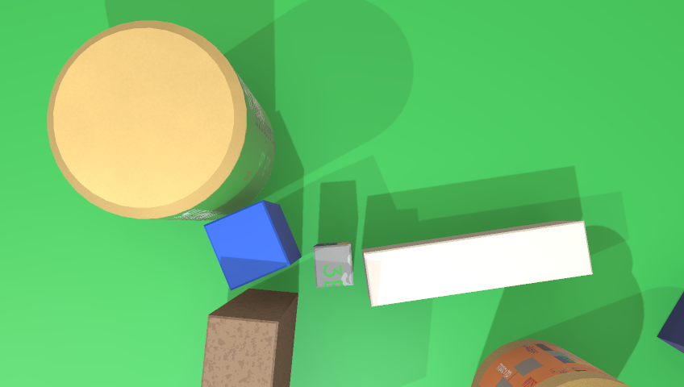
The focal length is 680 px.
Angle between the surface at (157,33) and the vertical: 88 degrees
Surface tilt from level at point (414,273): 0 degrees
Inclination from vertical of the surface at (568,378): 1 degree
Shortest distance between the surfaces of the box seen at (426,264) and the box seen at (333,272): 0.6 centimetres
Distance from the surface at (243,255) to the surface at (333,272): 4.4 centimetres
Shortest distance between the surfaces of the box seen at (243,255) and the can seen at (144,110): 0.5 centimetres
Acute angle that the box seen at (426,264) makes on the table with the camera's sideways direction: 8 degrees
